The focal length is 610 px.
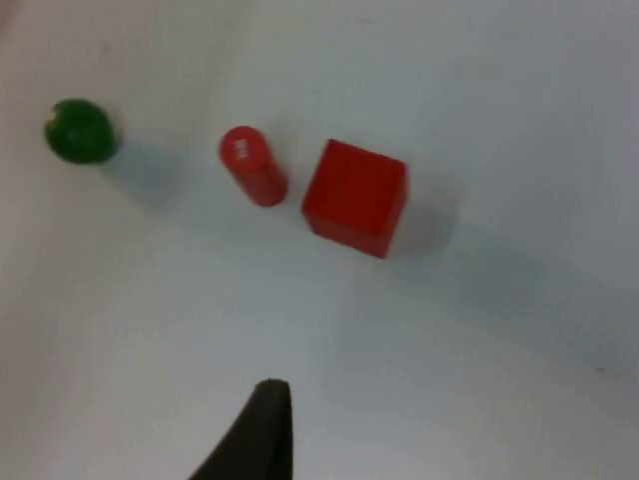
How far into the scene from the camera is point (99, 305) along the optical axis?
1.292 ft

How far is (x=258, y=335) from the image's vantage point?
37.3 centimetres

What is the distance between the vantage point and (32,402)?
38.3 cm

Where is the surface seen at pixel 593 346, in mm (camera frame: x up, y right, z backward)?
(-50, 154, -345)

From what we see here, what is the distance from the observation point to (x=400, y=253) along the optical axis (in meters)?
0.375

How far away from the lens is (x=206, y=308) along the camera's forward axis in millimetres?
383

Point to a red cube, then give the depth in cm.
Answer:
(354, 196), 33.7 cm

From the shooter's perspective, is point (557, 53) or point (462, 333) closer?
point (462, 333)

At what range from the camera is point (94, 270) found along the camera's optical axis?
0.401 meters

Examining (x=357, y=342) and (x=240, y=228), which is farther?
(x=240, y=228)

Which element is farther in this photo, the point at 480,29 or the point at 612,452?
the point at 480,29

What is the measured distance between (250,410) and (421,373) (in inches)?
10.51

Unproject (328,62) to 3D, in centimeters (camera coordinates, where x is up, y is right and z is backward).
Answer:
(13.4, 0.7, -41.8)

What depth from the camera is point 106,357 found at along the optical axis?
384 mm

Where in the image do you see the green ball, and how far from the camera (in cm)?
(81, 131), 37.8 cm

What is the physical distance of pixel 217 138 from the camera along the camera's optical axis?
415mm

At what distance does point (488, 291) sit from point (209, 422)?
0.601ft

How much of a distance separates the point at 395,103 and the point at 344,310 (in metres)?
0.142

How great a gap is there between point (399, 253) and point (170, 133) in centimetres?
17.9

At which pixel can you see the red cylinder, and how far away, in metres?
(252, 165), 0.338 metres
